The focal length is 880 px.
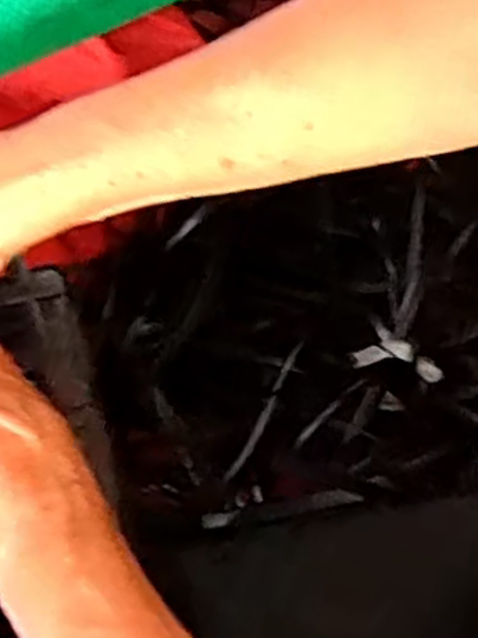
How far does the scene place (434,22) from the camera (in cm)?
26.3

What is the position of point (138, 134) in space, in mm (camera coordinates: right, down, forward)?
(-33, -60, 280)

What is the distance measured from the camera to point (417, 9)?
0.265 m

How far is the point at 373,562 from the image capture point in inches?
18.38

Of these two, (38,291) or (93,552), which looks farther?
(38,291)

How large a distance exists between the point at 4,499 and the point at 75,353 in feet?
0.287

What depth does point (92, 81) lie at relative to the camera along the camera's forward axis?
2.425ft

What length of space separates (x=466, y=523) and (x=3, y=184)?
30.6cm

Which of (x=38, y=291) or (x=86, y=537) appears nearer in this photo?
(x=86, y=537)

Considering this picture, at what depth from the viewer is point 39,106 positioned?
2.395 feet

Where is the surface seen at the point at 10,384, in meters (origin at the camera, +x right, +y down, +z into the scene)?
(-0.081, 0.022, 0.314)

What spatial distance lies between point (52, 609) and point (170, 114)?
154 mm

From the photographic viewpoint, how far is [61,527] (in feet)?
0.917

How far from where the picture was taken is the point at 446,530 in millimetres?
471

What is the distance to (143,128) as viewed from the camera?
27.9 cm

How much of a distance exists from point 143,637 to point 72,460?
2.58 inches

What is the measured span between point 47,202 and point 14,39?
15.4 cm

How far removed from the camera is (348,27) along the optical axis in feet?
0.891

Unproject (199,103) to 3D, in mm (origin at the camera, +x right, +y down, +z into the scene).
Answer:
(-13, -69, 276)

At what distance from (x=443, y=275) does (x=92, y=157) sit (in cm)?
54.8
